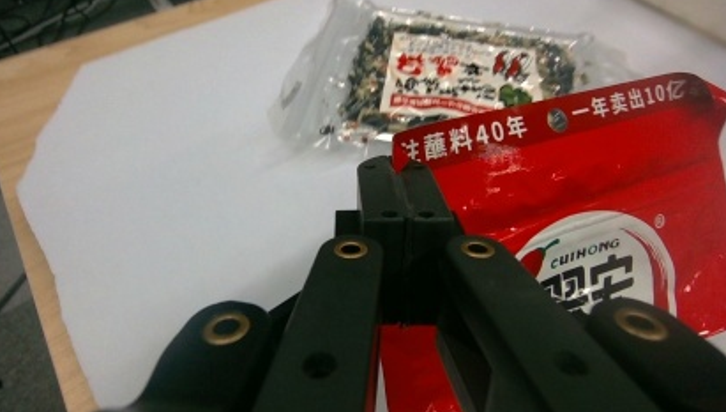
Prompt: is the camera less than 200 mm away from point 391,365
True or false?
Response: True.

Prompt: How big is the depth gap between point 719,57 and point 460,175, in mm?
Response: 236

Prompt: Could you estimate how much farther point 437,73 is from the camera than point 470,174, in mm?
Response: 182

Prompt: Tell me the distance between the camera and point 325,179. Give it in mm.
Response: 258

Prompt: is the camera less than 200 mm away from point 288,156
True or false?
Response: False.

